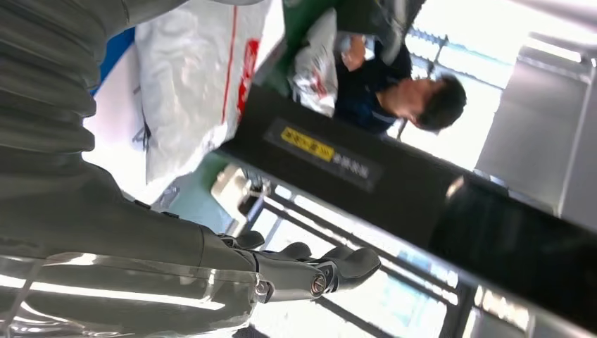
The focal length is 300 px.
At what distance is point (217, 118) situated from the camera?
0.419 m

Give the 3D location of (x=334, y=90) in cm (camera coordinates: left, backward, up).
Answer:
(-12.3, -101.8, 27.7)

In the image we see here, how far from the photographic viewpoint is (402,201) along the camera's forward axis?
50.0 centimetres

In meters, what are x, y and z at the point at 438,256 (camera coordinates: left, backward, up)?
(-0.218, -0.465, -0.129)

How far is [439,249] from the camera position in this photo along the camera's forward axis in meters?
0.468

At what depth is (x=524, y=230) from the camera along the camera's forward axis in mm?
471

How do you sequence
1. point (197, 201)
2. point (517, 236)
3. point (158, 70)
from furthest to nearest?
point (197, 201)
point (517, 236)
point (158, 70)

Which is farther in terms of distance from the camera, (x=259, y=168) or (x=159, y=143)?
(x=259, y=168)

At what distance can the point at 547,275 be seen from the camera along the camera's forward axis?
0.444 meters

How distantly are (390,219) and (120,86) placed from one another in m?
0.424

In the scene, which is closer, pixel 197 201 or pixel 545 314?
pixel 545 314

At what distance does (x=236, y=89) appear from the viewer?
424 mm

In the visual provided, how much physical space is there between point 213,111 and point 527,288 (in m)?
0.516

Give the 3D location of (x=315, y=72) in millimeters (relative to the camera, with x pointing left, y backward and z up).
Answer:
(-50, -853, 283)

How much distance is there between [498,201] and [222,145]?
481 mm

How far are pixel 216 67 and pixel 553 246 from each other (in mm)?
557

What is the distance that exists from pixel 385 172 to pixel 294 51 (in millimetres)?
461

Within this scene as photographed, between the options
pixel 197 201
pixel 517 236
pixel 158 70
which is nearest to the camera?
pixel 158 70

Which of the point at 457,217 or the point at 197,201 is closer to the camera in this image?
the point at 457,217

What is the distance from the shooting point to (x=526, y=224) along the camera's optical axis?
475mm

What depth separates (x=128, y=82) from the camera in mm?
366

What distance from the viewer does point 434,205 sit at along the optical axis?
49.5cm

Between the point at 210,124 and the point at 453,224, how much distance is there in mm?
402
